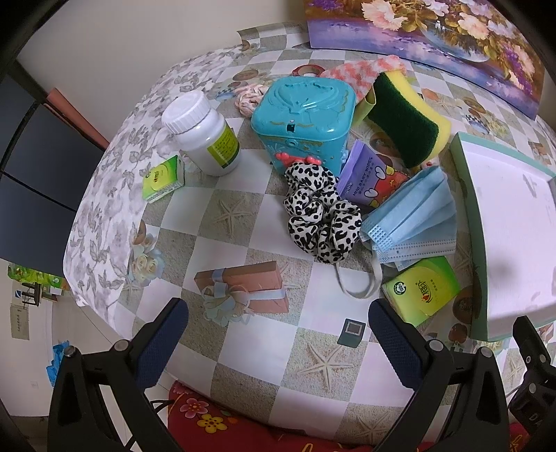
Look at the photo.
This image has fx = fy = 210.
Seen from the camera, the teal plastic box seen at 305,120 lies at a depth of 0.139 m.
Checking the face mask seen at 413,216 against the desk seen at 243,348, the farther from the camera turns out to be the desk.
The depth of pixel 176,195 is 0.262 m.
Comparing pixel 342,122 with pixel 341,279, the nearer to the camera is pixel 342,122.
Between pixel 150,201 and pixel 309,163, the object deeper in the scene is pixel 150,201.
